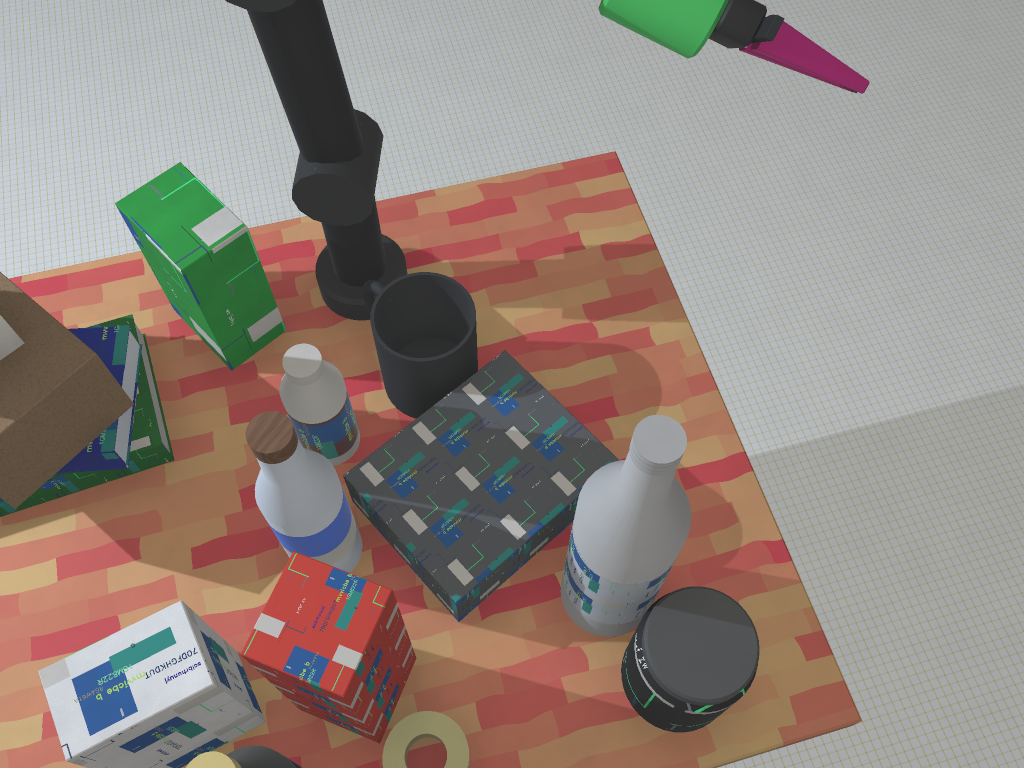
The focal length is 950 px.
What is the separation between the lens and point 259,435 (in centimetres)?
60.3

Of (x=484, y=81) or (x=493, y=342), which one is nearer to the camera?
(x=493, y=342)

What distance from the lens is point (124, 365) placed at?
2.659 ft

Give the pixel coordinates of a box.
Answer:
[333,646]

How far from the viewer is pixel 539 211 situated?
3.219ft

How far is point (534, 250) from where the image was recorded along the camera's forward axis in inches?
37.70

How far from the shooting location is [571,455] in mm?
786

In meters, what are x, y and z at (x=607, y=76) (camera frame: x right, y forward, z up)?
(0.203, 2.019, 0.654)

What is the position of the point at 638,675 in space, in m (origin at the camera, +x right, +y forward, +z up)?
(0.091, 0.681, -0.209)

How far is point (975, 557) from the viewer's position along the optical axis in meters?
1.526

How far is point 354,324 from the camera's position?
2.997 feet

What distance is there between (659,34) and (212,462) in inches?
20.36

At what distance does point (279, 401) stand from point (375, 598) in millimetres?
334

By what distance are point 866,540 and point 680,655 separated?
0.999m

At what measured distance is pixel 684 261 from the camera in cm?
179.4

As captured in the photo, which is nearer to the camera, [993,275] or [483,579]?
[483,579]

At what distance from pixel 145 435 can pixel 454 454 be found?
270mm

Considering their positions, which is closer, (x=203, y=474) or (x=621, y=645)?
(x=621, y=645)
